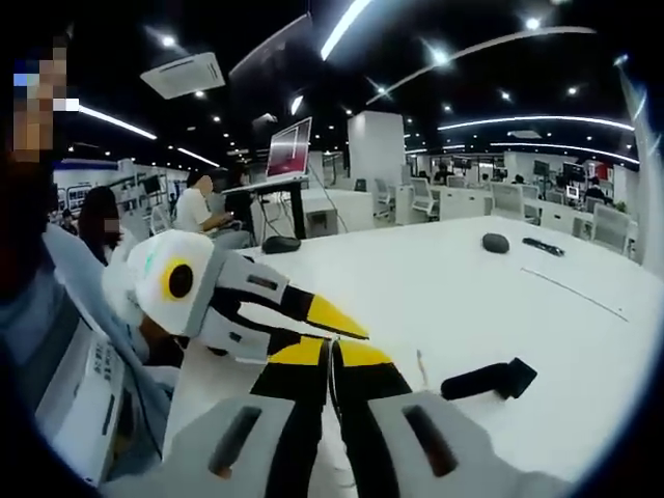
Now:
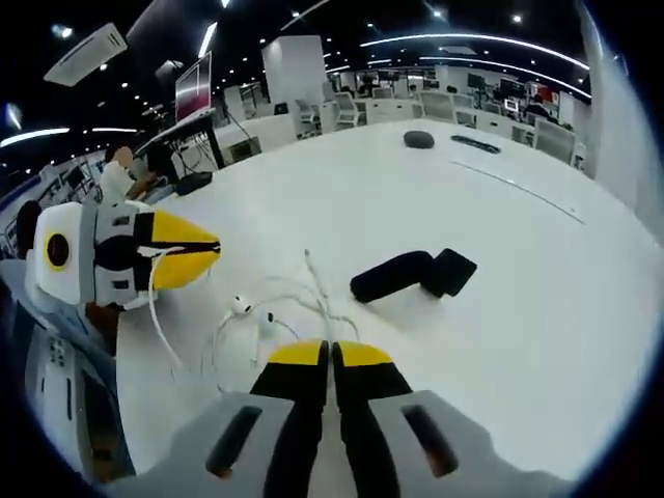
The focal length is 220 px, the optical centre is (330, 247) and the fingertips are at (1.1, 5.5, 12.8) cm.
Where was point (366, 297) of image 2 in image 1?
[451, 396]
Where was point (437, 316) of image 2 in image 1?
[503, 416]
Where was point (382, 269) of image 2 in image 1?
[468, 376]
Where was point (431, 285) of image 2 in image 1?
[502, 390]
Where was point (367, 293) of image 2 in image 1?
[453, 393]
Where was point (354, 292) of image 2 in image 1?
[442, 390]
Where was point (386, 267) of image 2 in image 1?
[472, 375]
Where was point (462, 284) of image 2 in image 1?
[524, 388]
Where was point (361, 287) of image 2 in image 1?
[448, 389]
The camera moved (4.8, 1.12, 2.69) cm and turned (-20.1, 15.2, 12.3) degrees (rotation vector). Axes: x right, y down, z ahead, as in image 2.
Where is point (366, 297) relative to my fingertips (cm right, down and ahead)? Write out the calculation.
In image 1: (451, 396)
Lens distortion: too large to triangulate
Depth: about 14.7 cm
Right of the camera = (x - centre x) * depth / focal length = (366 - 330) * 14.7 / 220 = 2.4 cm
Down from the camera = (y - centre y) * depth / focal length = (297 - 247) * 14.7 / 220 = 3.3 cm
From the fingertips = (right, down, depth) - fingertips = (2.4, 3.3, 14.7) - (1.1, 5.5, 12.8) = (1.3, -2.2, 1.9) cm
Between the fingers? no
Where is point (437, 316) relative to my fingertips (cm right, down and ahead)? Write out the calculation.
In image 1: (503, 416)
Lens distortion: too large to triangulate
Depth: about 13.3 cm
Right of the camera: about 7.3 cm
Down from the camera: about 4.8 cm
From the fingertips = (right, down, depth) - fingertips = (7.3, 4.8, 13.3) - (1.1, 5.5, 12.8) = (6.2, -0.7, 0.5) cm
Between the fingers? no
